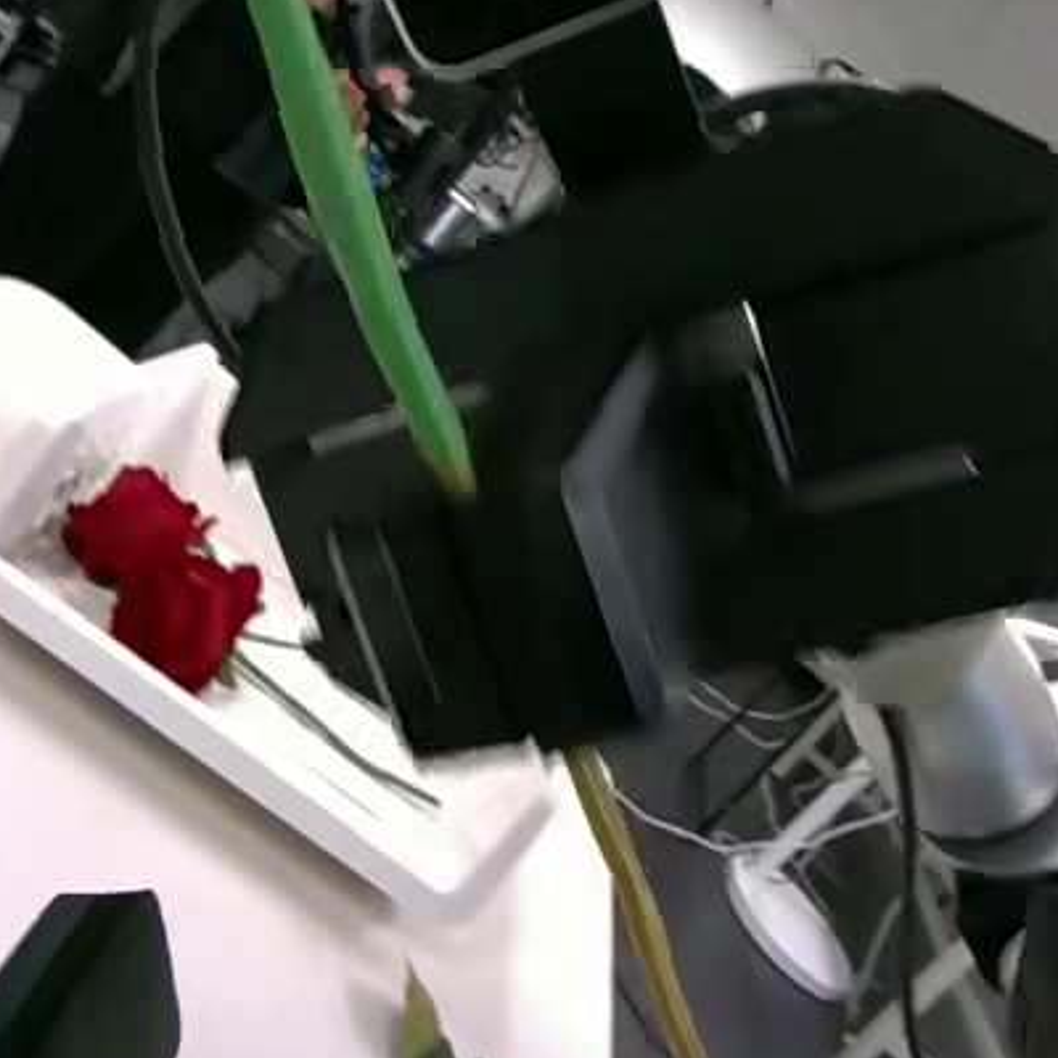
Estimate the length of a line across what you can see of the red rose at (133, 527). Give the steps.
Real size ~ 6.9 cm
Edge pixels: (82, 565), (176, 496)
Apparent size = sqrt((176 - 82)**2 + (565 - 496)**2) = 117 px
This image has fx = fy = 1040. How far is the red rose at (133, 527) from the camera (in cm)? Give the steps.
Distance from the camera = focal length * real size / apparent size = 1040 * 6.9 / 117 = 61.3 cm
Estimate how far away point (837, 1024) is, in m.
2.628
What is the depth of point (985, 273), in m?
0.127
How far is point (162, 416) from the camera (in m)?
0.741
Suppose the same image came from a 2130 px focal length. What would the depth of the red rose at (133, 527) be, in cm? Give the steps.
Distance from the camera = focal length * real size / apparent size = 2130 * 6.9 / 117 = 125.6 cm
